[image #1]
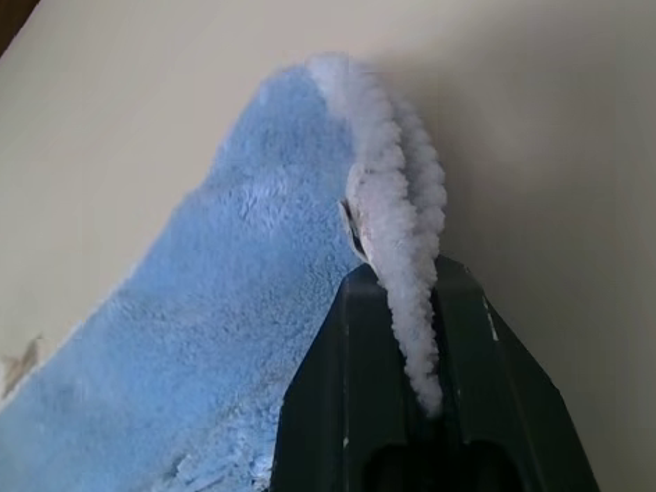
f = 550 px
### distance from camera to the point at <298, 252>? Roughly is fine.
Approximately 11 cm.

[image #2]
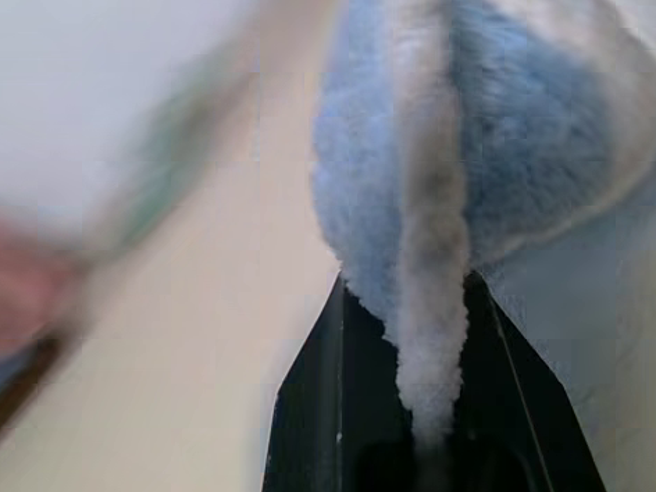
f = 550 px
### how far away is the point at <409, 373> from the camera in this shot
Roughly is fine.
Depth: 6 cm.

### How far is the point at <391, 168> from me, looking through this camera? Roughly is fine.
Close to 6 cm.

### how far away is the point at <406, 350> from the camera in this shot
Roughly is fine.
That's 6 cm.

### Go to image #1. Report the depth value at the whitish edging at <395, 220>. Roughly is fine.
Estimated at 7 cm.

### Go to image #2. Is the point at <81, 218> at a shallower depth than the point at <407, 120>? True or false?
false

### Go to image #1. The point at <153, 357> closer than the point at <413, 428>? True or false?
false

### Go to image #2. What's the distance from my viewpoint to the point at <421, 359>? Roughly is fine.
That's 6 cm.

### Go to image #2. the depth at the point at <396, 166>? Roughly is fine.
6 cm.

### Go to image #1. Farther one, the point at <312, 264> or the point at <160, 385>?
The point at <160, 385> is the farther one.

